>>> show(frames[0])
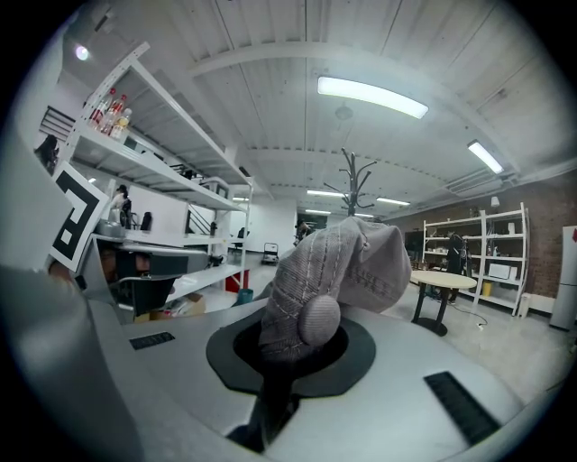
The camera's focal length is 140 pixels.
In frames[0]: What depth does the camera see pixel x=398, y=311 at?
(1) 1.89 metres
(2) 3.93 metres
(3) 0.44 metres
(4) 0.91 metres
1
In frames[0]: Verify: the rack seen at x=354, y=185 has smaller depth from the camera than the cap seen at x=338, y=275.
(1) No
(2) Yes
1
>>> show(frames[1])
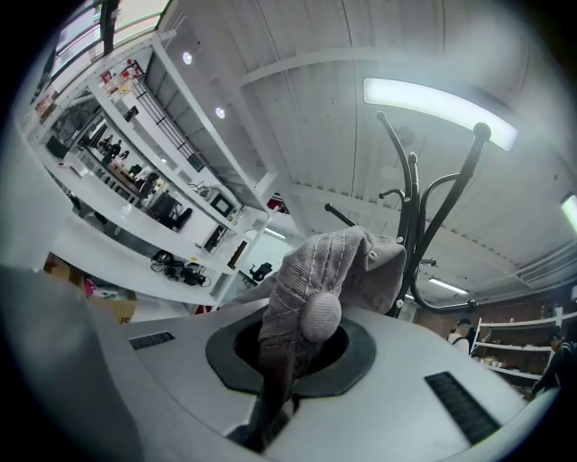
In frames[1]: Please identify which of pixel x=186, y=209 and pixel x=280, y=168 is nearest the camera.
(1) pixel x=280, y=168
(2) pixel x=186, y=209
1
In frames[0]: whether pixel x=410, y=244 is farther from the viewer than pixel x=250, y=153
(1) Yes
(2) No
1
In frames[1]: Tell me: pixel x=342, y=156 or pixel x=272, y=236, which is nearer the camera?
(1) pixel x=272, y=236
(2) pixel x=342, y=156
2
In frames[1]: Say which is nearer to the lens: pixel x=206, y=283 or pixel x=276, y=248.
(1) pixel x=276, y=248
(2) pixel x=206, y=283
2
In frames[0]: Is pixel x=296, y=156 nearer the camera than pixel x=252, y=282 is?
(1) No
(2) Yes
2
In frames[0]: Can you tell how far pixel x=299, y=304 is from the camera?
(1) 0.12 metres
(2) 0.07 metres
2
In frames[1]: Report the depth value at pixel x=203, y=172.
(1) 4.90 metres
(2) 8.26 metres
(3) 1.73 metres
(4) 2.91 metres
1
